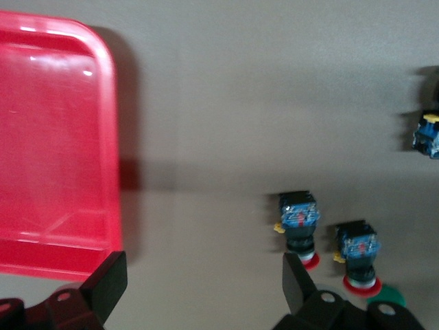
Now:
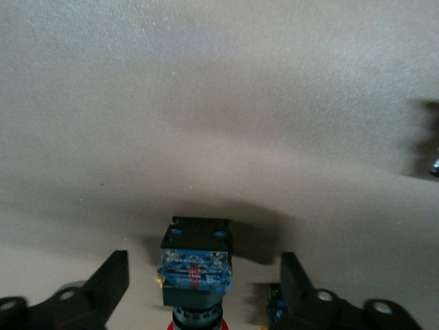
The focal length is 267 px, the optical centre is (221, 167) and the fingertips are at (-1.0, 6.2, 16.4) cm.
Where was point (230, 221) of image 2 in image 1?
[309, 190]
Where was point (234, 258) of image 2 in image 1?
[319, 206]
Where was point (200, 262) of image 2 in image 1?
[303, 211]
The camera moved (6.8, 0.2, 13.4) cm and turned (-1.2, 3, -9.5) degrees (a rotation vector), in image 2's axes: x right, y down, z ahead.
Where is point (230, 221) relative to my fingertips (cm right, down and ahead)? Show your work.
Same point in image 1: (309, 190)
Lens distortion: small
Without the rotation = (309, 190) rotated by (1.2, -3, 9.5) degrees = (289, 197)
Shift in x = 289 - 230 = 59 px
Pixels from centre = 289 - 221 = 68 px
Depth = (focal length * move right - pixels from centre * move ahead) / shift = (267 * 6.8 - 68 * 13.4) / 59 = (1815.6 - 911.2) / 59 = 904.4 / 59 = 15.3 cm
Right of the camera = (x - centre x) * depth / focal length = (230 - 221) * 15.3 / 267 = 0.5 cm
Down from the camera = (y - centre y) * depth / focal length = (221 - 167) * 15.3 / 267 = 3.1 cm
Offset = (right, down, depth) - fingertips = (0.5, 3.1, 15.3) - (-1.0, 6.2, 16.4) = (1.5, -3.1, -1.1) cm
Between the fingers? no
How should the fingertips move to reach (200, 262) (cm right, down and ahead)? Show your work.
Same point in image 1: (303, 211)
Lens distortion: small
Without the rotation = (303, 211) rotated by (1.2, -3, 9.5) degrees = (280, 216)
Shift in x = 280 - 200 = 80 px
Pixels from centre = 280 - 221 = 59 px
Depth = (focal length * move right - pixels from centre * move ahead) / shift = (267 * 6.8 - 59 * 13.4) / 80 = (1815.6 - 790.6) / 80 = 1025 / 80 = 12.8 cm
Right of the camera = (x - centre x) * depth / focal length = (200 - 221) * 12.8 / 267 = -1.0 cm
Down from the camera = (y - centre y) * depth / focal length = (262 - 167) * 12.8 / 267 = 4.6 cm
Offset = (right, down, depth) - fingertips = (-1.0, 4.6, 12.8) - (-1.0, 6.2, 16.4) = (0.0, -1.6, -3.6) cm
Between the fingers? no
